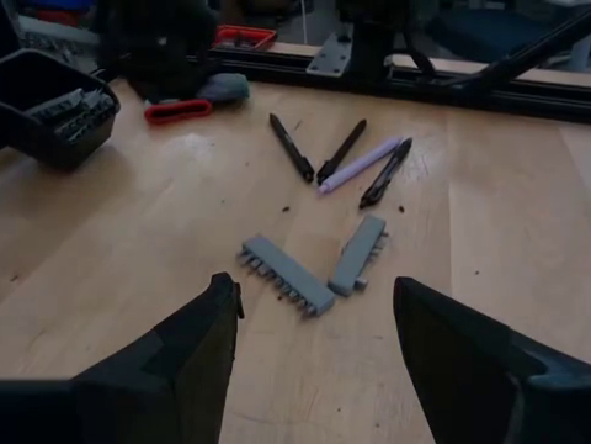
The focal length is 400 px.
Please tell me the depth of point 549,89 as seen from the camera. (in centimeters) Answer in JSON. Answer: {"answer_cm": 52.5}
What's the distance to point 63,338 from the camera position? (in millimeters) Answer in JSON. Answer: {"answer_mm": 248}
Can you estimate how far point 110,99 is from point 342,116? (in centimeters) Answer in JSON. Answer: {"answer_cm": 26.6}
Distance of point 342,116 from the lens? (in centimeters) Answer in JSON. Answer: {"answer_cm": 49.5}
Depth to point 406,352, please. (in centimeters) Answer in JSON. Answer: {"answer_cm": 9.7}
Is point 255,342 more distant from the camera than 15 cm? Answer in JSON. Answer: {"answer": true}
